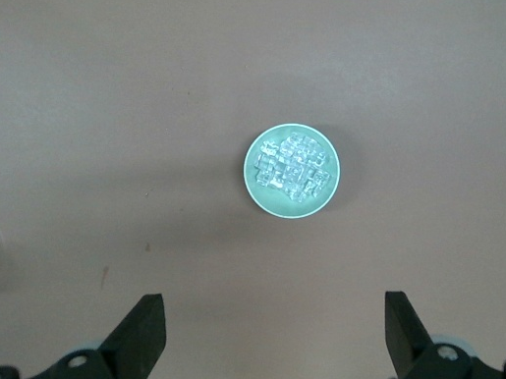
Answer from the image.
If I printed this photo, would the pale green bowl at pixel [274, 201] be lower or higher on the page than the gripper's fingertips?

The pale green bowl at pixel [274, 201] is higher in the photo.

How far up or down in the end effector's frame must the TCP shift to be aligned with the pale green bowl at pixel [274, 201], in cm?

In the gripper frame, the vertical correction needed to align with the pale green bowl at pixel [274, 201] is 4.5 cm down.

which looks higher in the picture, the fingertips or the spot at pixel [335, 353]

The fingertips are higher in the picture.

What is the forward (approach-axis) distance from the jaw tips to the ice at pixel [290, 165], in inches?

Moving straight along its axis, the tool tip reaches the level of the ice at pixel [290, 165] after 15.7 in.

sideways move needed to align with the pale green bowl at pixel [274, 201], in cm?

With respect to the gripper tips, the lateral displacement of the pale green bowl at pixel [274, 201] is 2.3 cm left.

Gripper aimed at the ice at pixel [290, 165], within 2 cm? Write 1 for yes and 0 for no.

1

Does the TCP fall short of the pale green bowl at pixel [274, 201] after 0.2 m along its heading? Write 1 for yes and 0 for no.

1

